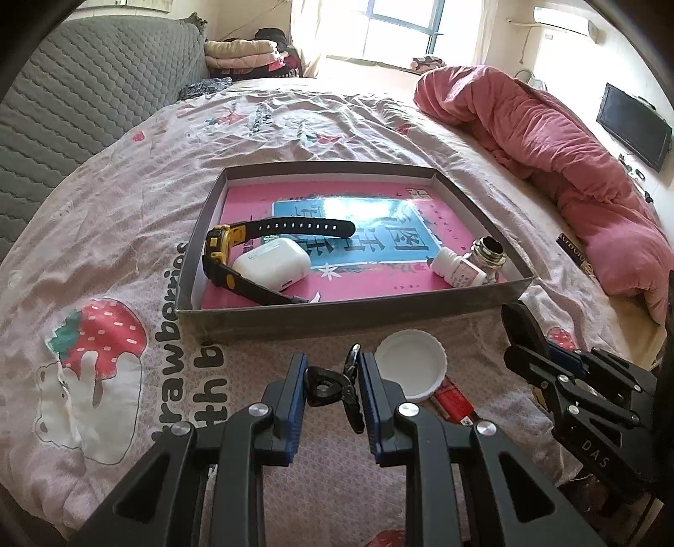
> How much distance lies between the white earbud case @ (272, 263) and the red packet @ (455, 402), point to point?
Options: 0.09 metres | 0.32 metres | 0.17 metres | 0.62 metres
0.17 metres
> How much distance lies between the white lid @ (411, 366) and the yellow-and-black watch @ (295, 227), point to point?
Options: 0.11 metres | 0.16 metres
0.16 metres
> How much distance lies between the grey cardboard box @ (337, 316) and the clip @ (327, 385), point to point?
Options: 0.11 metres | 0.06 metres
0.06 metres
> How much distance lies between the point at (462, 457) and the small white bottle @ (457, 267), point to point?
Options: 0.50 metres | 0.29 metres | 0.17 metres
0.17 metres
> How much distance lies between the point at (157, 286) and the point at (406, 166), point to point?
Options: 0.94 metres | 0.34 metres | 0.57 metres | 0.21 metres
0.34 metres
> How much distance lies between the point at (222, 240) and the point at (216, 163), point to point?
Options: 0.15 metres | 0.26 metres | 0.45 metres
0.26 metres
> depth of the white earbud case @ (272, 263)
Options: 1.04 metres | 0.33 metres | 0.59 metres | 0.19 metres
0.19 metres
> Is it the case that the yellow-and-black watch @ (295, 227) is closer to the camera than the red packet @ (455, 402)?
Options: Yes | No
No
